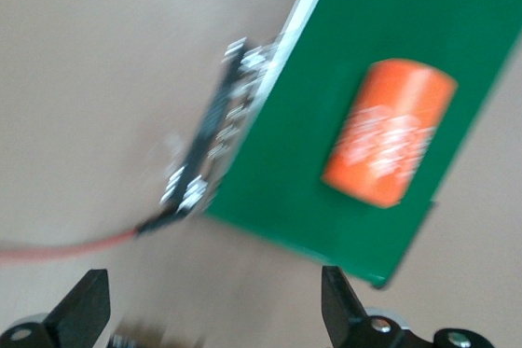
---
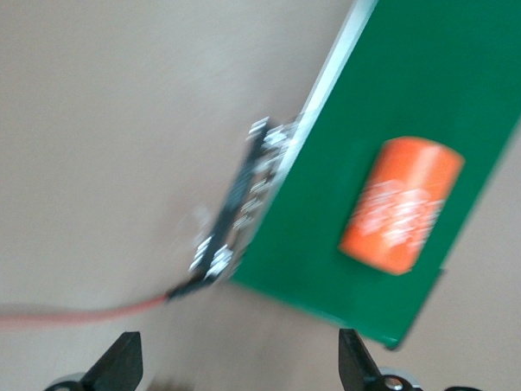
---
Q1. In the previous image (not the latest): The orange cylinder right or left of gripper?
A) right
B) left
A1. A

